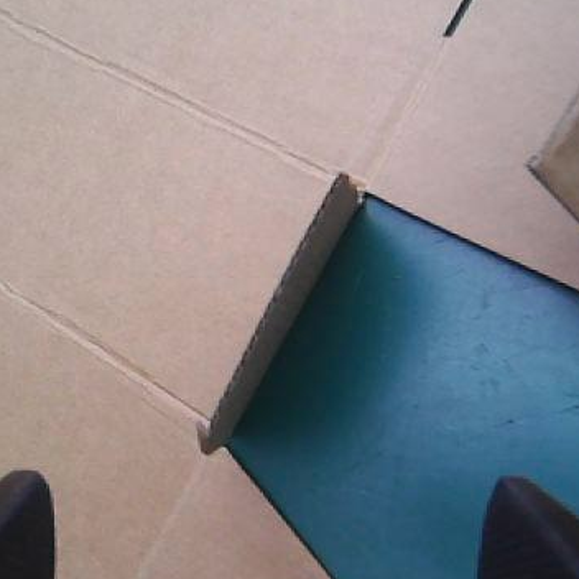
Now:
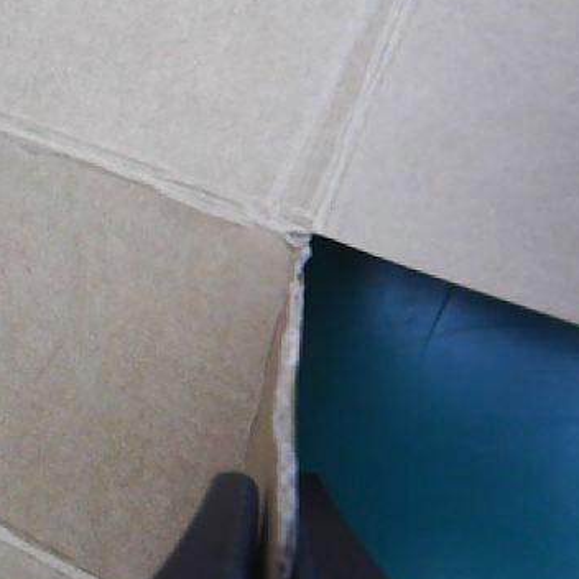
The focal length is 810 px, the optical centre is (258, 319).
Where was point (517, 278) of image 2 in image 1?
[462, 61]
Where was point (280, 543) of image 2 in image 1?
on the gripper
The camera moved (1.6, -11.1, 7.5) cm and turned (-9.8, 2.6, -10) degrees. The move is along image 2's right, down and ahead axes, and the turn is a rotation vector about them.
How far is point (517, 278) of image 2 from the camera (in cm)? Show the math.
Same point in image 1: (462, 61)
Lens distortion: small
Without the rotation = (462, 61) rotated by (9.8, -2.6, 10) degrees = (492, -57)
Disparity in y = -57 - 278 = -335 px
Pixels from centre = -57 - 319 = -376 px
Depth = (focal length * move down - pixels from centre * move ahead) / disparity = (810 * (-11.1) - (-376) * 7.5) / (-335) = (-8991 - (-2820)) / (-335) = -6171 / (-335) = 18.4 cm
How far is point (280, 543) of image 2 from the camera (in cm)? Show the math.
Same point in image 1: it moves with the camera, so can't triangulate
Estimated depth ≈ 10.2 cm
